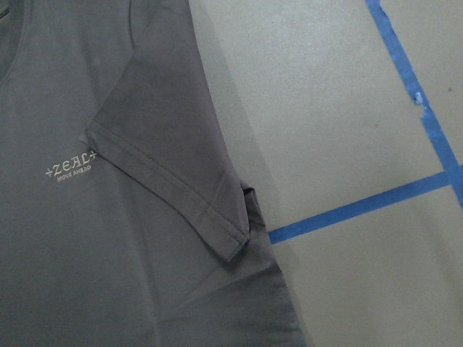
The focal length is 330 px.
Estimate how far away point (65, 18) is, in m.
0.32
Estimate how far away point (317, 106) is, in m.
0.26
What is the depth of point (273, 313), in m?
0.25
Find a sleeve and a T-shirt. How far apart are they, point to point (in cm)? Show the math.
Sleeve: pixel (155, 126), depth ≈ 28.7 cm
T-shirt: pixel (134, 241), depth ≈ 27.6 cm
Gap across the image ≈ 9.8 cm
Depth gap = 28.7 − 27.6 = 1.1 cm
Distance = √(gap across the image² + depth gap²) = √(9.8² + 1.1²) = 9.9 cm
